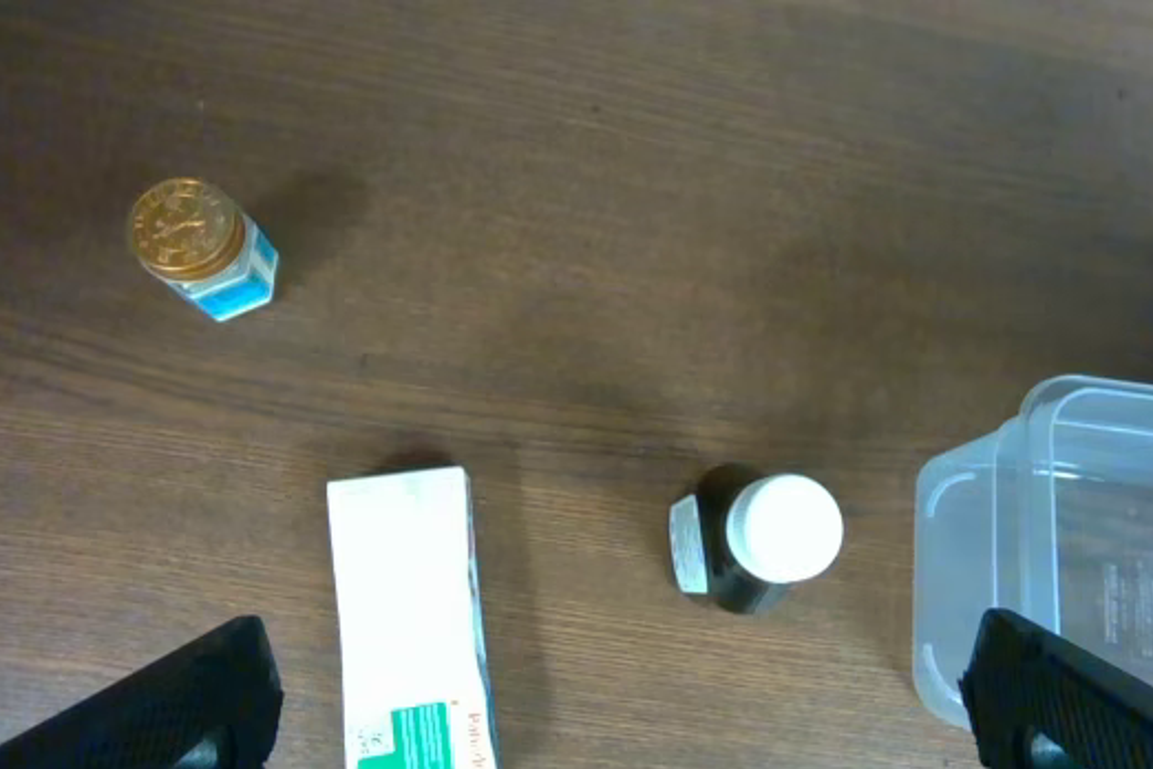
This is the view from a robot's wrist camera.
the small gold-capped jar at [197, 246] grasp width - 4.1cm
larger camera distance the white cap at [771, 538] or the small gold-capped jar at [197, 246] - The small gold-capped jar
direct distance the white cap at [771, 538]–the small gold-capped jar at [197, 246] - 23.2cm
